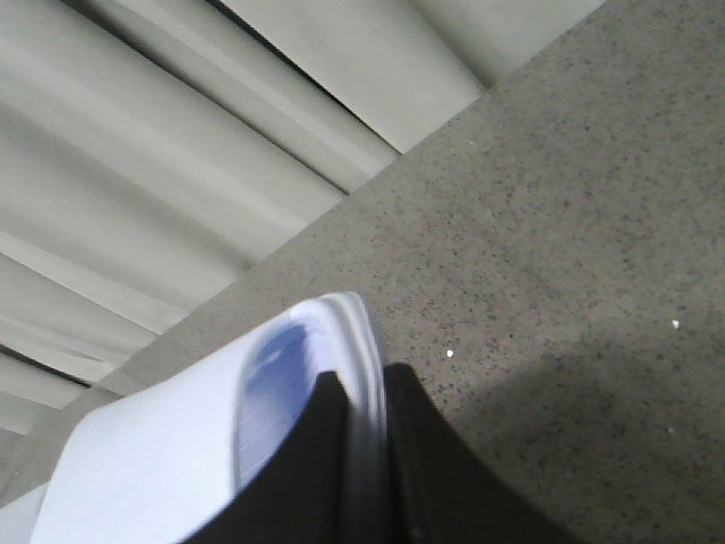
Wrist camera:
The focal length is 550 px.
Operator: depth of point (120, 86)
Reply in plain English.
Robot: 479 millimeters or so.
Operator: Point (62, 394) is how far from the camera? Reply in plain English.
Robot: The depth is 917 millimeters.
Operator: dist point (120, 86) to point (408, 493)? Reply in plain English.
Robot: Around 495 millimeters.
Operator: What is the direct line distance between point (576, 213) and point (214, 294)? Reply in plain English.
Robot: It comes to 481 millimeters.
